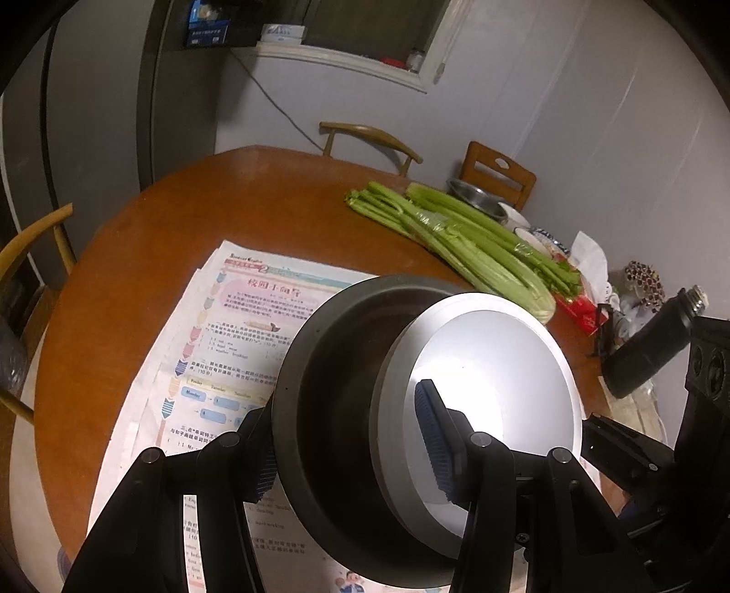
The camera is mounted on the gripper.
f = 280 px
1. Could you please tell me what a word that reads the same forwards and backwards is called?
It is called a palindrome.
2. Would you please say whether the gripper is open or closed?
It is open.
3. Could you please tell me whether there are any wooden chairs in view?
Yes, there are wooden chairs around the table.
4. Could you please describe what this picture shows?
A black gripper is at a metal pot-like container over printed papers on a round wooden table, with celery, a dark flask and other items nearby and wooden chairs around it.
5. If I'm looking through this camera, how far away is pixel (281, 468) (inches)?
3.2
